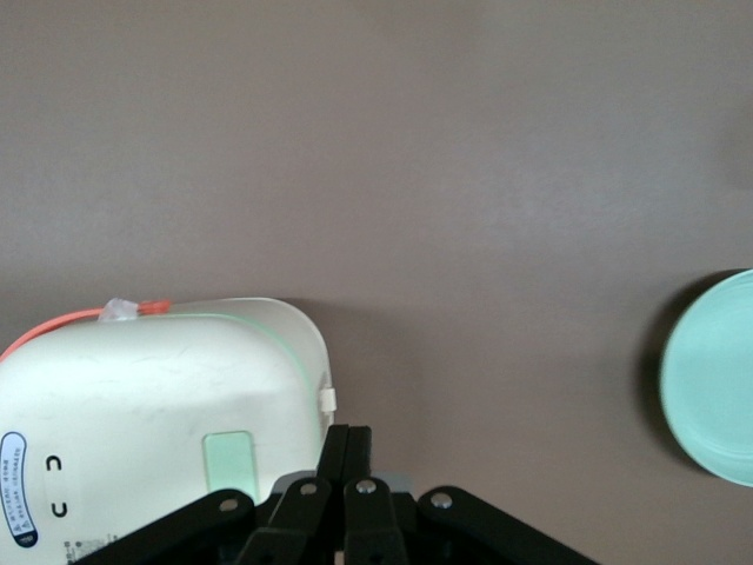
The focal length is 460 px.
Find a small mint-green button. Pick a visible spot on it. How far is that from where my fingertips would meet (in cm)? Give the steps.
Where the fingertips would meet: pixel (353, 439), depth: about 15.5 cm
Small mint-green button: pixel (228, 452), depth: about 23.6 cm
Forward = object depth - fingertip depth = 23.6 - 15.5 = 8.1 cm
Right of the fingertips: about -7.0 cm
Down from the fingertips: about 3.5 cm
Total distance = sqrt(forward^2 + right^2 + down^2) = sqrt(8.1^2 + (-7.0)^2 + 3.5^2) = 11.3 cm
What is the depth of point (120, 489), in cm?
23.8
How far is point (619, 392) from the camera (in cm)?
42.0
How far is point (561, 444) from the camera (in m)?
0.424
